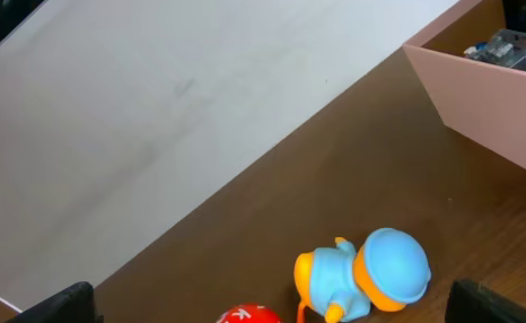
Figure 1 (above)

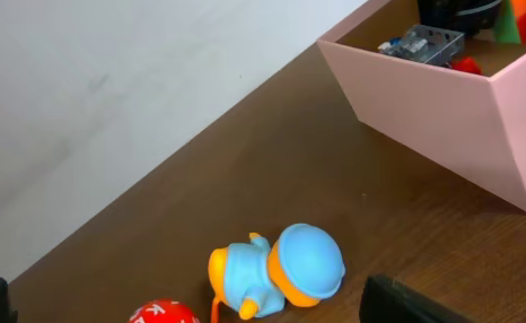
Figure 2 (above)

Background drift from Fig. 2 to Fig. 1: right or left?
right
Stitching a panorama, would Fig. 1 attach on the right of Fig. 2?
no
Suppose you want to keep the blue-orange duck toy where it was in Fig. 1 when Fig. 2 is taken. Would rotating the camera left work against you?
no
